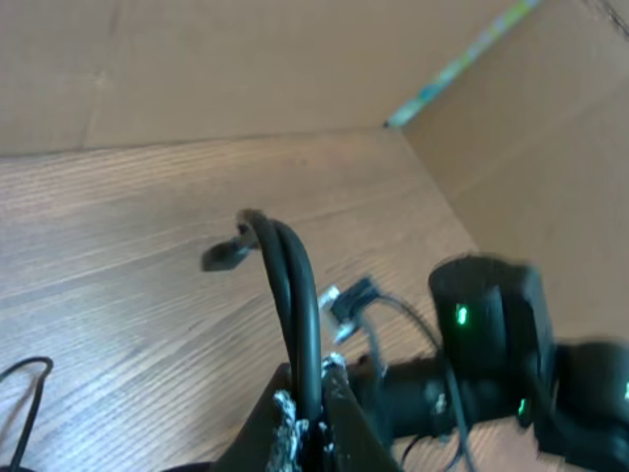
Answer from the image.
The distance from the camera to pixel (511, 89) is 87 cm.
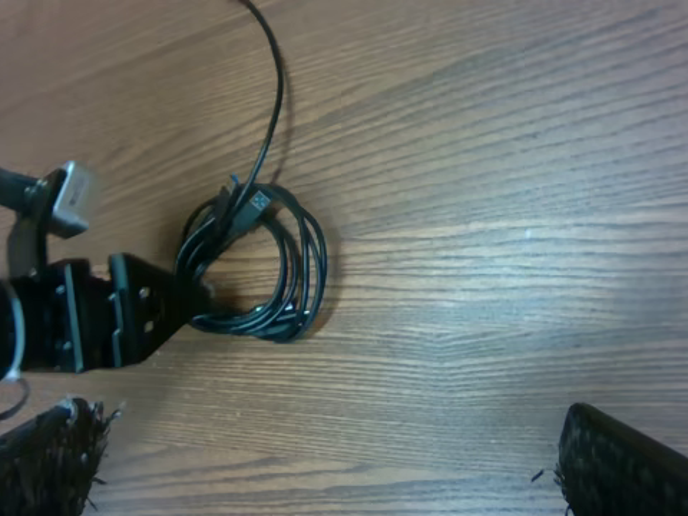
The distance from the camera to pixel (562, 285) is 29 cm.
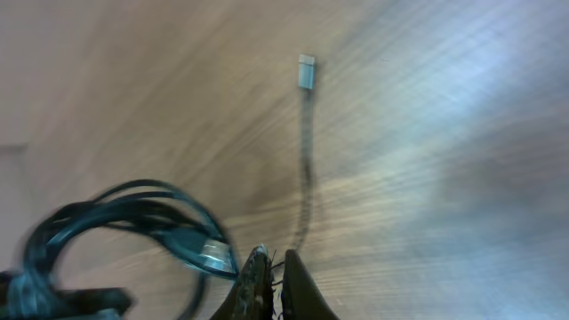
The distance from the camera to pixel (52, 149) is 70 cm.
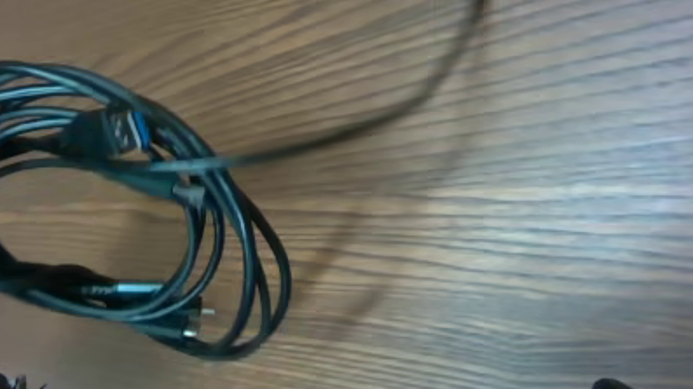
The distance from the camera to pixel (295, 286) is 34 cm.
